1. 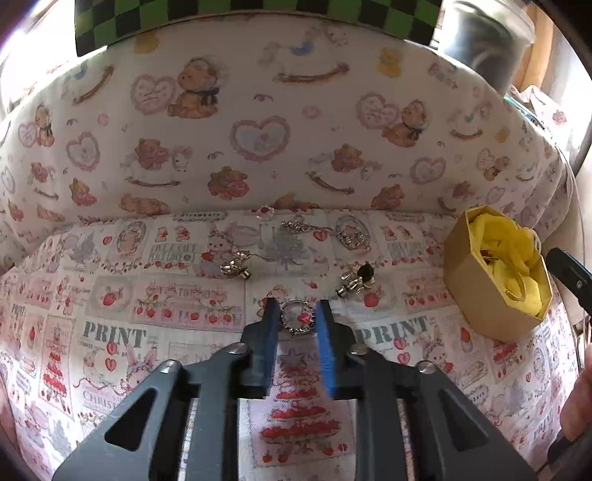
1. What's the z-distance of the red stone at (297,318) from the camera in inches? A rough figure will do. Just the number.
5
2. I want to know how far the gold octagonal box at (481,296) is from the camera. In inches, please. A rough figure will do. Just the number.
5
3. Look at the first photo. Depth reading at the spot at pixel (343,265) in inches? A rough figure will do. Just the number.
6
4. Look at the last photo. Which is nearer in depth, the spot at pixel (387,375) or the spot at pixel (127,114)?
spot at pixel (387,375)
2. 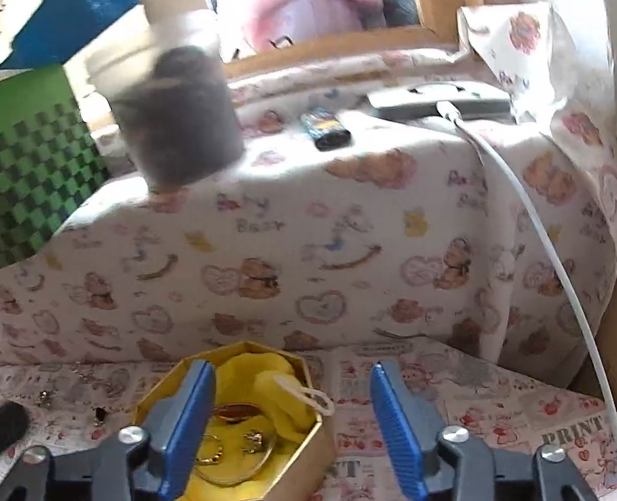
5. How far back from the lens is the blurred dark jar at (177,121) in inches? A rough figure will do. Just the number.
8
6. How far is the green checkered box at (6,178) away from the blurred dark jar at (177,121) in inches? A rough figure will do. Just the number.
5
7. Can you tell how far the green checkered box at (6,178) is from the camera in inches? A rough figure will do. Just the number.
7
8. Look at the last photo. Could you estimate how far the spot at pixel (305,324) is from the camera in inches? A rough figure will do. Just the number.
10
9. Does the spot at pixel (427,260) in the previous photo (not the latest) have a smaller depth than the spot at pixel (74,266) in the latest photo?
Yes.
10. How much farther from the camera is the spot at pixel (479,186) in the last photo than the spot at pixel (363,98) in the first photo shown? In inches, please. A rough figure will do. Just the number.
3
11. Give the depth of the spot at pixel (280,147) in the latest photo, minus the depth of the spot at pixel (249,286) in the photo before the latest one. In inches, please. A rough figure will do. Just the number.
3
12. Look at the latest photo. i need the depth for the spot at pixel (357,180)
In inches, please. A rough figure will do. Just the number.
7
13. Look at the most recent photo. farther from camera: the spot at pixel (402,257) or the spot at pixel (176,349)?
spot at pixel (176,349)
